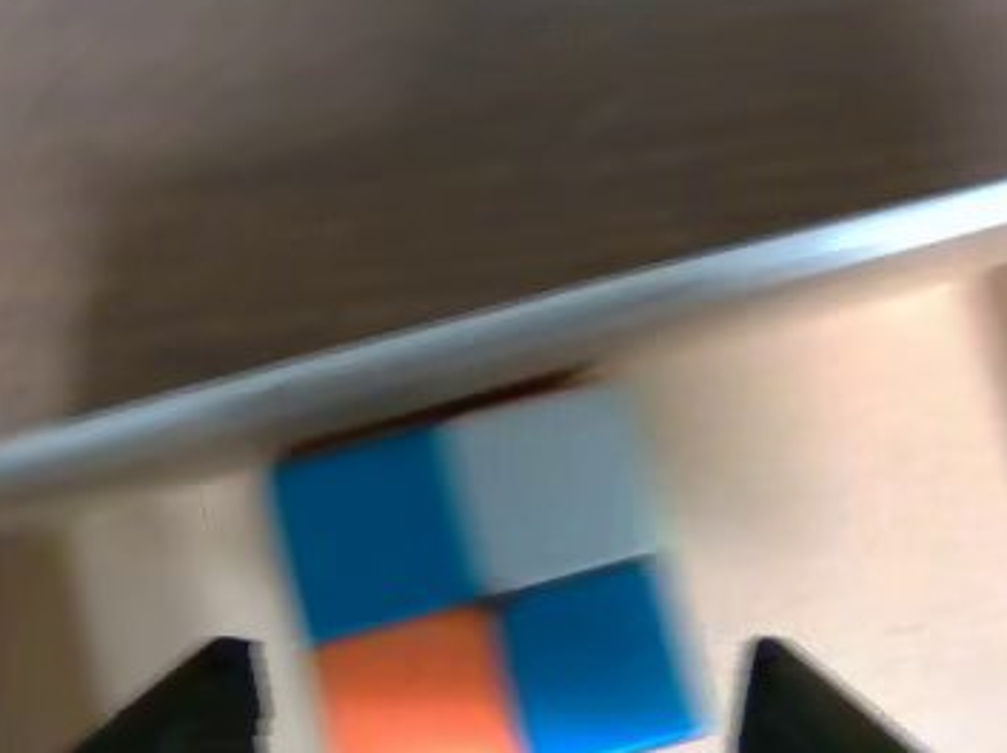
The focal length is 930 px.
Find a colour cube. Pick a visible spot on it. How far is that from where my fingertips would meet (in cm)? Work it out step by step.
Where the fingertips would meet: pixel (471, 689), depth ≈ 9.5 cm
Colour cube: pixel (469, 520), depth ≈ 12.4 cm
Ahead = object depth − fingertip depth = 12.4 − 9.5 = 2.9 cm
Right of the fingertips ≈ -0.1 cm
Down from the fingertips ≈ -1.2 cm
Total distance = √(ahead² + right² + down²) = √(2.9² + (-0.1)² + (-1.2)²) = 3.1 cm
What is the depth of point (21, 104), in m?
0.181
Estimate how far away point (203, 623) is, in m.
0.170
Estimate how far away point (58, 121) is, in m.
0.181
